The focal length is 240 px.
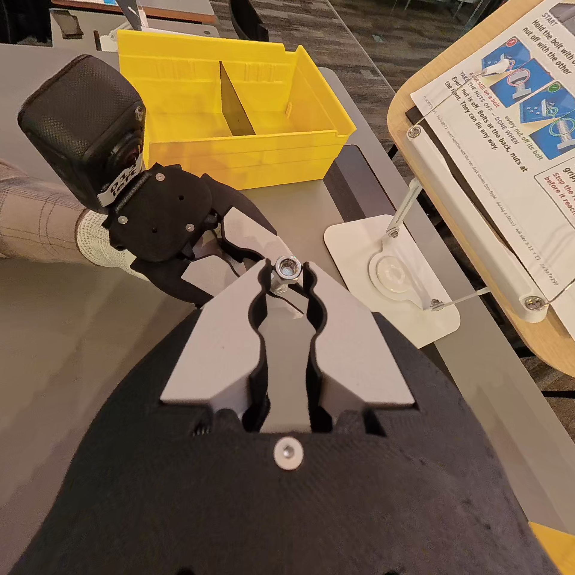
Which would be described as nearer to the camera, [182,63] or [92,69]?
[92,69]

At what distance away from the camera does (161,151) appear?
27.9 centimetres

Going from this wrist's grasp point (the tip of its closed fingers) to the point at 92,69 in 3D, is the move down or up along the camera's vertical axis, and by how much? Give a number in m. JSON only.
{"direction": "up", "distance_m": 0.071}

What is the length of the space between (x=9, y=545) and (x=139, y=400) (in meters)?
0.292

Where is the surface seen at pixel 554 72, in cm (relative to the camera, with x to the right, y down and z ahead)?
(23.2, -18.6, 20.9)

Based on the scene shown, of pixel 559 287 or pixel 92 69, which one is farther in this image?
pixel 559 287

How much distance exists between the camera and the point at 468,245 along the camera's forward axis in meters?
0.229

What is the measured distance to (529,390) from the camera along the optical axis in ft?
1.201

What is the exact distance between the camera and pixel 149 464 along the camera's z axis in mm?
48

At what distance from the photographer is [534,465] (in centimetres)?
32.1

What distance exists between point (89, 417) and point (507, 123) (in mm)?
487

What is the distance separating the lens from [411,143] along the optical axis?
0.245 meters

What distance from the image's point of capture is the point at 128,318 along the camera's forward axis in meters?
0.281

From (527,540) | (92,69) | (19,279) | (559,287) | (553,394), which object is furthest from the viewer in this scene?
(553,394)

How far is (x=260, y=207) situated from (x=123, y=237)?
0.838 feet

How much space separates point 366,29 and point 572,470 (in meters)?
5.010

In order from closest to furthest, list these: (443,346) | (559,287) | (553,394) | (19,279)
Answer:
1. (559,287)
2. (19,279)
3. (443,346)
4. (553,394)

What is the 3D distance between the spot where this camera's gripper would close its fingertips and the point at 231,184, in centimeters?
27.6

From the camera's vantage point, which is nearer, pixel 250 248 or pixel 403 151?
pixel 250 248

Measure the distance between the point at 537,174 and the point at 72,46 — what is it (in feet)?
5.645

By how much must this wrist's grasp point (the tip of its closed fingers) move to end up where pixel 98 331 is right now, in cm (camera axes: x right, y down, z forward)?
(-21.1, 6.4, 11.7)

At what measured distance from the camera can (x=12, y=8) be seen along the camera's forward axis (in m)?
1.324

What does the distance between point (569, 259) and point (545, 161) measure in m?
0.087

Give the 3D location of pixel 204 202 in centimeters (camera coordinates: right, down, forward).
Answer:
(-6.1, -6.2, 17.7)

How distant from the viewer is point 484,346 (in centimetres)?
37.9

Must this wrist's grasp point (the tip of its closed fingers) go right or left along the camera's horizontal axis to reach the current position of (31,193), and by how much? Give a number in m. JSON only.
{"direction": "left", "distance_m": 0.218}

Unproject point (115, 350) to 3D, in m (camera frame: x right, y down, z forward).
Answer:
(-0.190, 0.069, 0.266)
